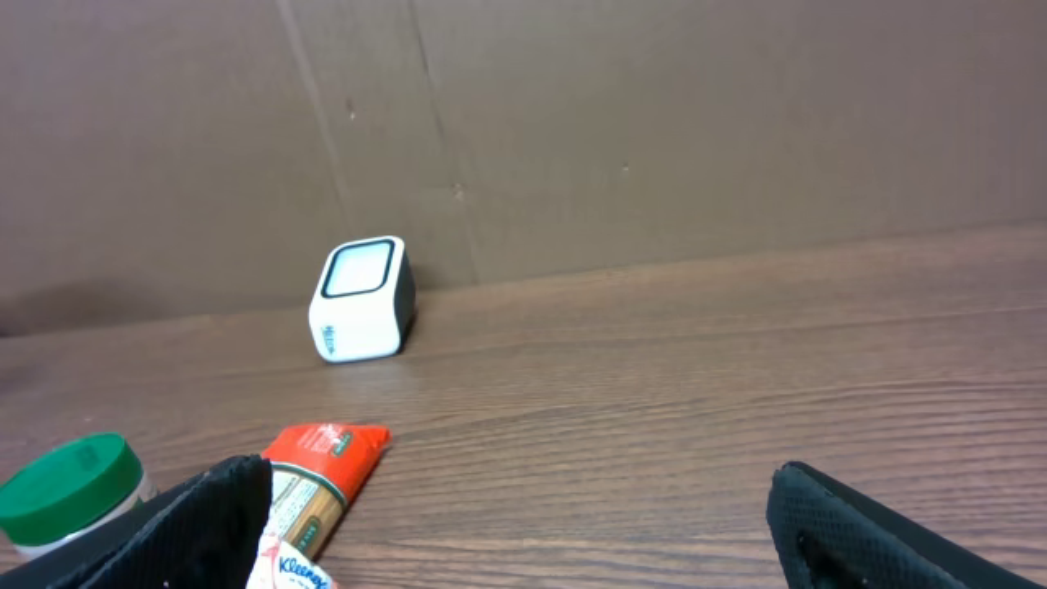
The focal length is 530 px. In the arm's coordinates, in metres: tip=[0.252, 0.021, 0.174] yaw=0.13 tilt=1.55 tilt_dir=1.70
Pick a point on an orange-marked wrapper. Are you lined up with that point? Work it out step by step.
Orange-marked wrapper: pixel (324, 455)
Going straight down, the gripper lands: below the picture
Offset right in the picture ~ -0.163 m
Offset up in the picture ~ 0.202 m
Picture right, in the arm's axes = (cos(yaw), sin(yaw)) = (cos(0.13), sin(0.13)) = (0.992, 0.130)
Picture up, in the arm's axes = (-sin(yaw), cos(yaw)) = (-0.130, 0.992)
Move = offset right * picture right + offset up * picture up = -0.163 * (0.992, 0.130) + 0.202 * (-0.130, 0.992) = (-0.188, 0.179) m
Target = tip + move = (0.252, 0.021) + (-0.188, 0.179) = (0.064, 0.200) m
Length of the move = sqrt((-0.188)**2 + 0.179**2) = 0.260 m
Lined up (within 0.02 m)? 0.260 >= 0.02, so no
